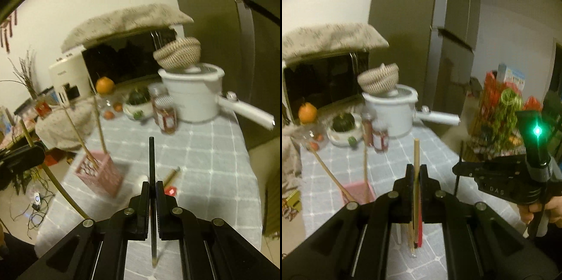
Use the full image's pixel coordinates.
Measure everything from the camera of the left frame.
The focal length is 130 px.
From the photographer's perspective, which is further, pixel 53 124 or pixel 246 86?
pixel 53 124

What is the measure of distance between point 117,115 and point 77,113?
0.799 ft

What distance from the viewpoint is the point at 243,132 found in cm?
52.7

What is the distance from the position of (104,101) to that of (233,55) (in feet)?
1.971

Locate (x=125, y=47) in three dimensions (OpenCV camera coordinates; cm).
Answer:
(-7.6, -41.9, 49.5)

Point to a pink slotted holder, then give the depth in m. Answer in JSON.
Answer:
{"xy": [101, 172], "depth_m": 0.261}

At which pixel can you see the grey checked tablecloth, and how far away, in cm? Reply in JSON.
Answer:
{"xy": [206, 155], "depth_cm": 33.2}

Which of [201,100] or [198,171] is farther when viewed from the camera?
[201,100]

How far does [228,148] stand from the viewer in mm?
324

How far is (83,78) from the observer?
63.6cm

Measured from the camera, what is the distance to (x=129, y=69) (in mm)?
566

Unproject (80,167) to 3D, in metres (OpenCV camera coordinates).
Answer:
(-0.144, 0.063, 0.291)

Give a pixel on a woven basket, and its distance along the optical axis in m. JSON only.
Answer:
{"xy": [178, 54], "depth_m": 0.337}

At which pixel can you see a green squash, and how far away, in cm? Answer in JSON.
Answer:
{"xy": [137, 103], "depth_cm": 50.5}

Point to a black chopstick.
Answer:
(152, 155)

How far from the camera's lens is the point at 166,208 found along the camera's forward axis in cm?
7.5

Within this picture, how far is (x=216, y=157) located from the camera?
0.317 meters

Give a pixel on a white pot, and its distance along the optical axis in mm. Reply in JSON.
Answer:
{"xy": [193, 94], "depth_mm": 363}

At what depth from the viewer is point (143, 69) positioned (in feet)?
1.885

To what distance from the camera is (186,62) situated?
0.354 m

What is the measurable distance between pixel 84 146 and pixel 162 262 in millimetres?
308

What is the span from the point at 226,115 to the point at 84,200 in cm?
56.9
